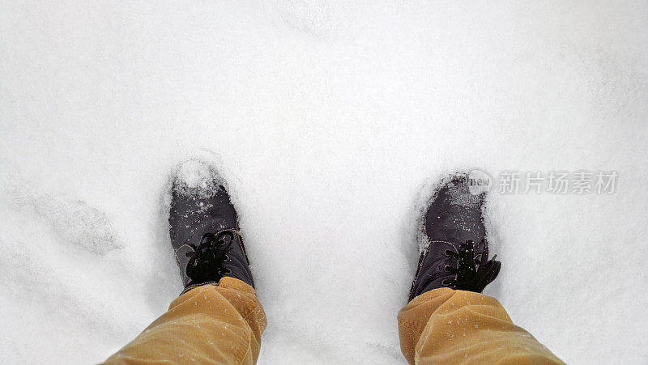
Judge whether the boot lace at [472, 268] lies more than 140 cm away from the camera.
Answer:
nope
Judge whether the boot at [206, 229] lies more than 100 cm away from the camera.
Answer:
nope
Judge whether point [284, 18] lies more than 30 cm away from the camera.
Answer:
yep
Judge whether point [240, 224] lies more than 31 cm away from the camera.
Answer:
yep
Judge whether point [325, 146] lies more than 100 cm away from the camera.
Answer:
nope
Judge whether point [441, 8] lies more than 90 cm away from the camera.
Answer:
nope
